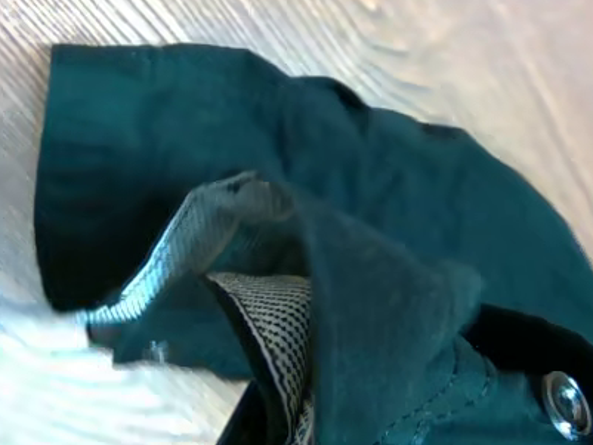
Input: How far from the camera would you say the surface at (x=522, y=269) is?
A. 27.9 in B. 16.1 in
Output: B
Input: Measure the straight-line distance from the surface at (x=43, y=416) to the surface at (x=6, y=274).
A. 7.2 in B. 3.3 in C. 1.5 in
Output: B
Input: Tell me the distance from the viewpoint to the surface at (x=392, y=5).
A. 13.2 in B. 31.5 in C. 20.4 in D. 48.7 in
Output: A
Input: I want to know how far the surface at (x=6, y=274) is from the camera.
A. 9.8 in B. 16.6 in C. 5.7 in
Output: A
Input: As seen in the photo, which lies farther from the camera: the surface at (x=43, y=416) or the surface at (x=541, y=93)?
A. the surface at (x=541, y=93) B. the surface at (x=43, y=416)
Output: A
